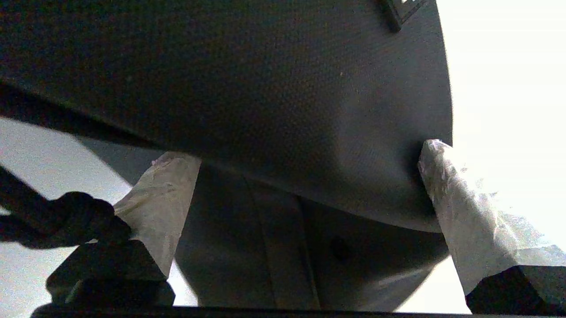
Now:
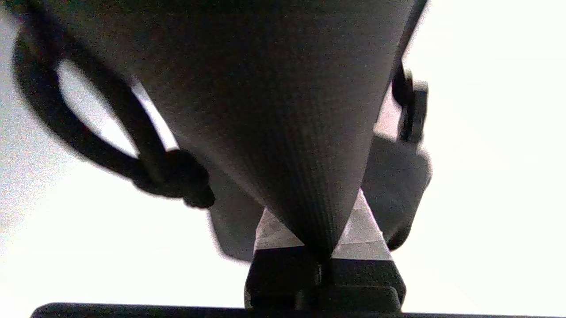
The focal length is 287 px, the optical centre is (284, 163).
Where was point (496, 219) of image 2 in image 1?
out of view
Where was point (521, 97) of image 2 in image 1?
out of view
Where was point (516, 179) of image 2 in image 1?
out of view
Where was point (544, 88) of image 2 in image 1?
out of view
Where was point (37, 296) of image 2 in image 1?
out of view
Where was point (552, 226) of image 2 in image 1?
out of view
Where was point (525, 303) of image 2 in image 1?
out of view
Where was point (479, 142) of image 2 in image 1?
out of view
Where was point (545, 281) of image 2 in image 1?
out of view
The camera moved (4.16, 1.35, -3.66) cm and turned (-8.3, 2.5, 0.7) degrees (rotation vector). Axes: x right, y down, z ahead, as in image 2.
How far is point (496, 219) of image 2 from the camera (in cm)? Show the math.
Same point in image 1: out of view, so can't triangulate
Estimated depth ≈ 25.6 cm
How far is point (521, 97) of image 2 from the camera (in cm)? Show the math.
Same point in image 1: out of view, so can't triangulate
Estimated depth ≈ 33.0 cm
